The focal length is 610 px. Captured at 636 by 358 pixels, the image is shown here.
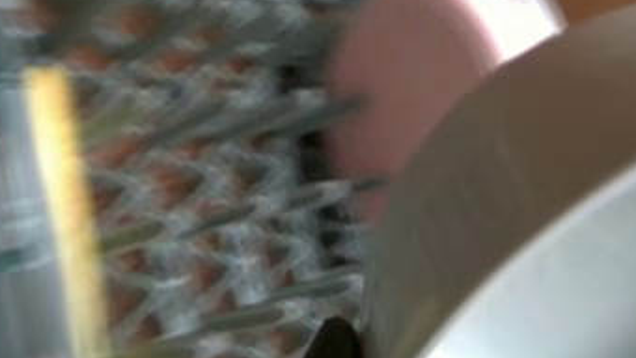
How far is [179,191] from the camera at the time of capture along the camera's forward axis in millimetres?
358

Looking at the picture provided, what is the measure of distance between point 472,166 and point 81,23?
310mm

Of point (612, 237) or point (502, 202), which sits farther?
point (612, 237)

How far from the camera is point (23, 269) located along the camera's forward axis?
0.753 ft

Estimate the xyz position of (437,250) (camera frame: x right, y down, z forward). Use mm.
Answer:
(15, 9, 76)

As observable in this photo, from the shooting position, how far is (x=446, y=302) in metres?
0.068

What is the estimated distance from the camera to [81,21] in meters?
0.338

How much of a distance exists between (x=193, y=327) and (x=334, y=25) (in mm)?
222

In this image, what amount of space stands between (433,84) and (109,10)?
19.3 centimetres

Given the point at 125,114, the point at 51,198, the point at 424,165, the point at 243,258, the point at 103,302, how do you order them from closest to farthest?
the point at 424,165 → the point at 51,198 → the point at 103,302 → the point at 125,114 → the point at 243,258

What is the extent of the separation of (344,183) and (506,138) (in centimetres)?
35.6

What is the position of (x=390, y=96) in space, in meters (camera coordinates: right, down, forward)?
(0.047, -0.053, 0.385)

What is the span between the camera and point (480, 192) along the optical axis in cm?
7.6

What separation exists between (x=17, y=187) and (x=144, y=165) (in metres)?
0.125

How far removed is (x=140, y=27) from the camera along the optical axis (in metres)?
0.365

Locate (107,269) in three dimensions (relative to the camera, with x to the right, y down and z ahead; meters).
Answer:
(-0.104, 0.044, 0.312)

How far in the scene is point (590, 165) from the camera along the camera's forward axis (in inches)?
2.45

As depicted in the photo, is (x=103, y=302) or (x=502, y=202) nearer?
(x=502, y=202)

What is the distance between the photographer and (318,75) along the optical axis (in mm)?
442

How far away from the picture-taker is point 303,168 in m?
0.431

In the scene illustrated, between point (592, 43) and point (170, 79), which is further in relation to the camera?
point (170, 79)

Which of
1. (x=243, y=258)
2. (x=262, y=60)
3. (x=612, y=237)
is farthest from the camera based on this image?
(x=262, y=60)

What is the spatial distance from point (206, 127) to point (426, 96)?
138 mm
